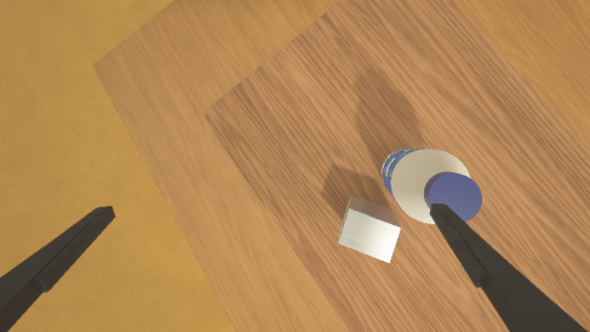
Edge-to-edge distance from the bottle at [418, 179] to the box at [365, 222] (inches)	0.7
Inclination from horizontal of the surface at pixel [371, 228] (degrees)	0
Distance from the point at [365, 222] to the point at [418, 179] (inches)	3.6
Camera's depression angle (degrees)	77
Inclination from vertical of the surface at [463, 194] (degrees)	90
